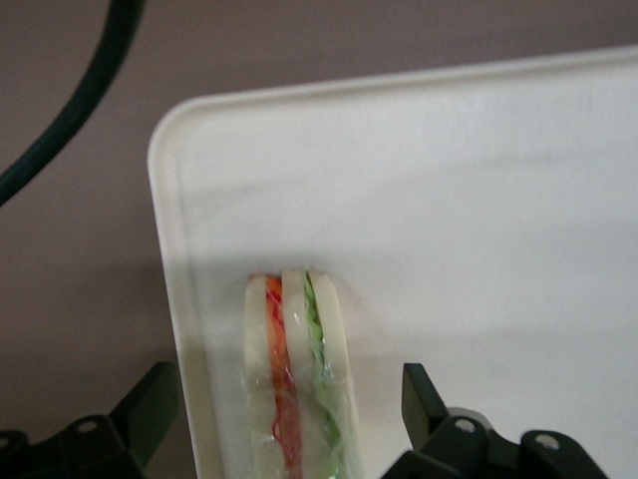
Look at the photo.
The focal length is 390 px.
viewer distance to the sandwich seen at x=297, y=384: 0.182 m
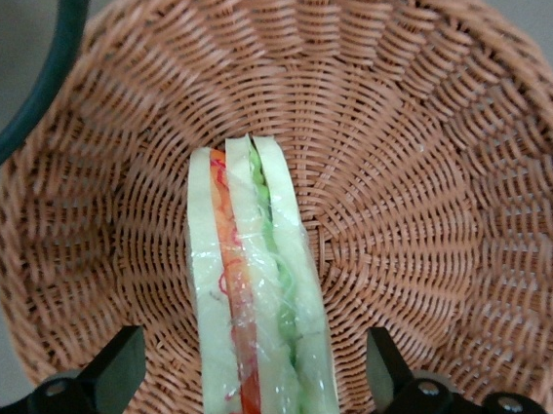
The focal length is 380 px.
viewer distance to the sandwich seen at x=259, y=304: 0.141 m
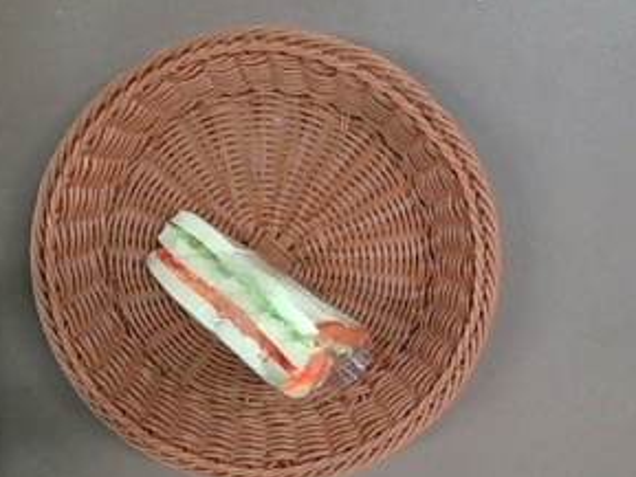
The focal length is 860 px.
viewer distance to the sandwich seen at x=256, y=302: 0.496 m
